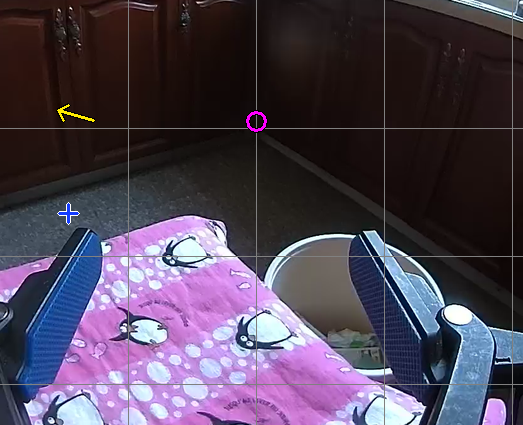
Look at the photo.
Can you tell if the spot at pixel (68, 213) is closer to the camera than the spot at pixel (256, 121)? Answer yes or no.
yes
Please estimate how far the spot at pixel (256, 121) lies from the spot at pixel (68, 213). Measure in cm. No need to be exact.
approx. 92 centimetres
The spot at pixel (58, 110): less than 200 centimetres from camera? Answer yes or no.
yes
